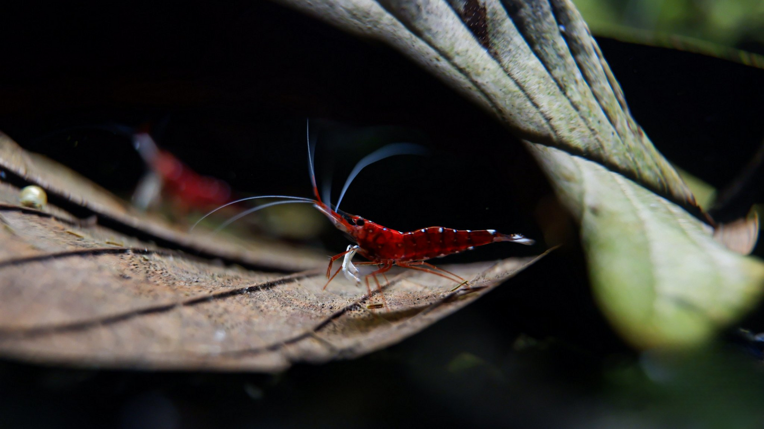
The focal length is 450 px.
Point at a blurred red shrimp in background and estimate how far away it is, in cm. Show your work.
Position in the image: (174, 180)
Endpoints: (133, 143), (218, 206)
Span in pixels = sqrt((218 - 133)**2 + (206 - 143)**2) = 106 px
Physical span ~ 1.5 cm
Depth = focal length * physical span / span in pixels = 450 * 1.5 / 106 = 6.4 cm
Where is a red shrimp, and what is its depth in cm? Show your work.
Position in the image: (387, 238)
Endpoints: (213, 210), (530, 245)
Span in pixels = sqrt((530 - 213)**2 + (245 - 210)**2) = 319 px
Physical span ~ 3.0 cm
Depth = focal length * physical span / span in pixels = 450 * 3.0 / 319 = 4.2 cm
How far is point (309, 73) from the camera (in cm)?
4.1
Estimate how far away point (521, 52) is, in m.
0.03
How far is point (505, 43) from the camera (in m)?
0.03
